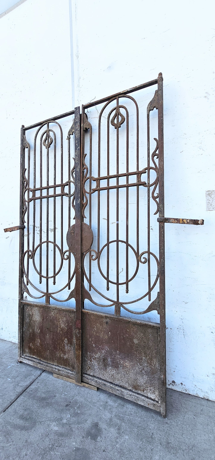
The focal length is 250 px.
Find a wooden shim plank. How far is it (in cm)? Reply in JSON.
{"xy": [75, 382], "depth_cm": 190.9}
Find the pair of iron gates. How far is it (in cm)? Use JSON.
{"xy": [96, 245], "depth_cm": 207.7}
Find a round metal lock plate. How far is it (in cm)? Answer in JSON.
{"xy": [84, 238], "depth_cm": 196.2}
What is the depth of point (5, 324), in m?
2.639
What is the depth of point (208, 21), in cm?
172.8
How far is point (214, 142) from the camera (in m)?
1.730
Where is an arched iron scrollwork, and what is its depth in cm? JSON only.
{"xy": [98, 188], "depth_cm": 192.6}
